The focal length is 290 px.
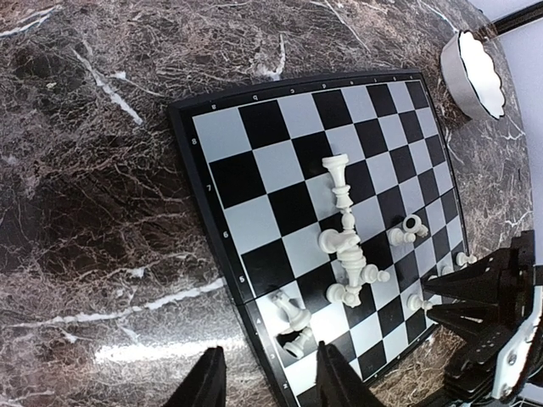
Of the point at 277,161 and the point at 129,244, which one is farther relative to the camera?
the point at 277,161

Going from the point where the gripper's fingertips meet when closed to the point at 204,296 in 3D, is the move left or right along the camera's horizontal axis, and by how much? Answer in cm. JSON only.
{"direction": "left", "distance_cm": 4.5}

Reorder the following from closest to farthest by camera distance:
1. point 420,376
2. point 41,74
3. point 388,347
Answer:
point 41,74 → point 388,347 → point 420,376

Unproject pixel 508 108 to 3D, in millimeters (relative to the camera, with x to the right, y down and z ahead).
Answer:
(499, -195, 427)

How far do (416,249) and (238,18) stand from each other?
0.266 metres

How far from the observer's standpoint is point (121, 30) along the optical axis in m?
0.178

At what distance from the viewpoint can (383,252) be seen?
0.771 ft

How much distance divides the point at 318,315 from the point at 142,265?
0.435 ft

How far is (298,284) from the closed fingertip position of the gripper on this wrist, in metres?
0.113

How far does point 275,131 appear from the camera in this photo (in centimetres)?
20.3

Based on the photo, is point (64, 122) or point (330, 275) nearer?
point (64, 122)

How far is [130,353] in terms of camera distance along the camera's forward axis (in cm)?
17.2

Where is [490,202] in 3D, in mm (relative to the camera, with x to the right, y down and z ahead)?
(348, -4, 355)

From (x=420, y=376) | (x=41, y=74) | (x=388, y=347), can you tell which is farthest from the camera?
(x=420, y=376)

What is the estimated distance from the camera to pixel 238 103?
7.63 inches

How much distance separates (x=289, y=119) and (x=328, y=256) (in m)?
0.106

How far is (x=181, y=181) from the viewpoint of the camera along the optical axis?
193mm

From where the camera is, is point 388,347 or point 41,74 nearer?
point 41,74

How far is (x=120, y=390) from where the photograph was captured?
0.541 ft

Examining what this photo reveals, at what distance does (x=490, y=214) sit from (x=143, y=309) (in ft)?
1.530

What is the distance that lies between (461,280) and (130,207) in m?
0.251

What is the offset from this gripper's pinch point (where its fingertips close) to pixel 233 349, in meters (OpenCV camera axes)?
(-0.025, 0.055, 0.107)

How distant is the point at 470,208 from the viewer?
0.326 meters

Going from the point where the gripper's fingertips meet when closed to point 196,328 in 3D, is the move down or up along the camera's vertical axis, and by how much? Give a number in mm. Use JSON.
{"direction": "down", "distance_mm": 34}

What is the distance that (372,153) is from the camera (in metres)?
0.236

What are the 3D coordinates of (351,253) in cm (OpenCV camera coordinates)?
(6.3, 3.5, 20.0)

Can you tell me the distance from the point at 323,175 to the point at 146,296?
154mm
